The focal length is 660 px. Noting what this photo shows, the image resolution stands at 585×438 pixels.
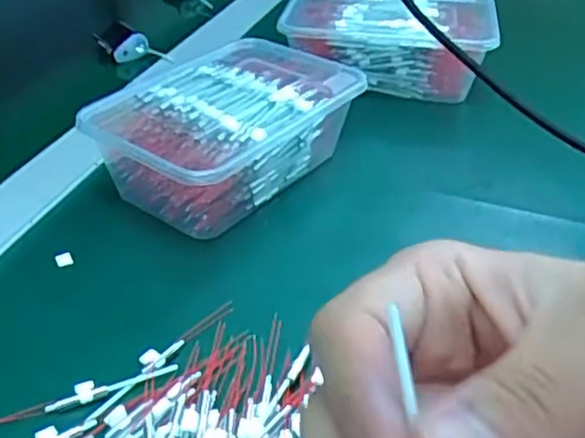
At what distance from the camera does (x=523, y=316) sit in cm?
14.5

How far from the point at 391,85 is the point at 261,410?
333mm

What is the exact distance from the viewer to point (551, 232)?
1.348 ft

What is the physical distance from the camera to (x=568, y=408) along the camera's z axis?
0.115 metres

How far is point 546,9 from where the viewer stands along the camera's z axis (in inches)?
29.75

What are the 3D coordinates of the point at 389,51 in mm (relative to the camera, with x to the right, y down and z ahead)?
(75, -130, 513)

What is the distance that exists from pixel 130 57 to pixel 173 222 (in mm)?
278

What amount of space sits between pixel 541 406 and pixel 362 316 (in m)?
0.038

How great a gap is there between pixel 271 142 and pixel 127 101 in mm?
102

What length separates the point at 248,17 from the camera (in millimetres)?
706

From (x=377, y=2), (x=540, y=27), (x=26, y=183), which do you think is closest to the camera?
(x=26, y=183)

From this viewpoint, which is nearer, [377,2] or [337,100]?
[337,100]

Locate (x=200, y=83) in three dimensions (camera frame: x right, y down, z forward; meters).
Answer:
(-0.060, -0.089, 0.427)

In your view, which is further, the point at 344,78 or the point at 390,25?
the point at 390,25

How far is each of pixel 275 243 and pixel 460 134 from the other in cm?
18.8

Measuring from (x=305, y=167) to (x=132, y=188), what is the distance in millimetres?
116

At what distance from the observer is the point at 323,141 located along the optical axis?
43.6 cm

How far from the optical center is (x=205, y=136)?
1.248ft

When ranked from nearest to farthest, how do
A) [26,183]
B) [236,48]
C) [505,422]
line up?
1. [505,422]
2. [26,183]
3. [236,48]

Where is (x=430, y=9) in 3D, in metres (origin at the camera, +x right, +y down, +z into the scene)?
(0.116, -0.177, 0.561)

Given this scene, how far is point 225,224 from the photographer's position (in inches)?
15.86

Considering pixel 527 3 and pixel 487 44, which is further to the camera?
pixel 527 3

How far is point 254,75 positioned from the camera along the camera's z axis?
0.438m
